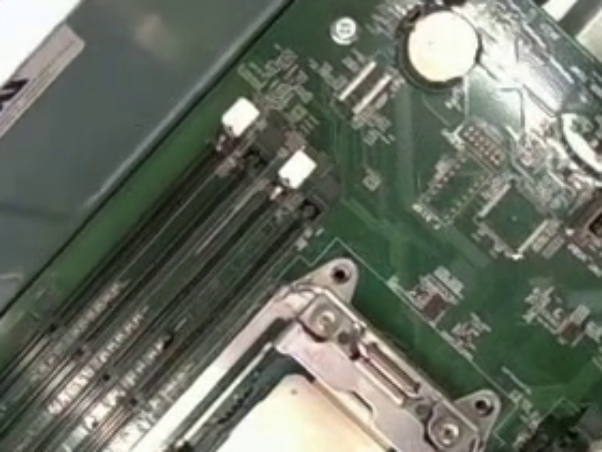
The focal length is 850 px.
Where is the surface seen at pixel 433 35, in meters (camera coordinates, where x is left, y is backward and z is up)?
(-0.037, -0.240, 0.053)

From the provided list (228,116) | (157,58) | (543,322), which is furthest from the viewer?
(543,322)

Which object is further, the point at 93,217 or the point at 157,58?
the point at 93,217

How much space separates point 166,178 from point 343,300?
2.40 inches

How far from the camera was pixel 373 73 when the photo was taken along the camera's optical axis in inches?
9.63

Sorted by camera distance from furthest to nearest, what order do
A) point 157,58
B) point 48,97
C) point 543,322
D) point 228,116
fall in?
1. point 543,322
2. point 228,116
3. point 157,58
4. point 48,97

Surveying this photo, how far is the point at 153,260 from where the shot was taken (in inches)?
9.40

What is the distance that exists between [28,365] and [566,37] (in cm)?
18.0

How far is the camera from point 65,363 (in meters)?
0.24

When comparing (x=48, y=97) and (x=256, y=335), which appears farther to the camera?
(x=256, y=335)

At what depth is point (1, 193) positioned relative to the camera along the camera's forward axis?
16.3 centimetres

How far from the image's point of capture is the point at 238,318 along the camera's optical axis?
240 millimetres

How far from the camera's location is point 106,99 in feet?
0.57

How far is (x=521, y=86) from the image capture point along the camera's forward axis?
24.7 cm

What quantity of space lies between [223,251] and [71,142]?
0.234 ft

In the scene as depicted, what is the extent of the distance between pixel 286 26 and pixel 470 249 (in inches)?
3.25

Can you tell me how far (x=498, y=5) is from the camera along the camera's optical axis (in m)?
0.25

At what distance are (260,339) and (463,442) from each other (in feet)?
0.21

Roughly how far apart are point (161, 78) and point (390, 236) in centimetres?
8.3

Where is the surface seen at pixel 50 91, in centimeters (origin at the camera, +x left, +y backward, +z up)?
(4.2, -14.3, 2.3)

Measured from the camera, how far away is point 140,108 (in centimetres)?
20.4

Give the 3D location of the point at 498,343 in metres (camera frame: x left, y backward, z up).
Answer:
(-0.056, -0.245, -0.034)
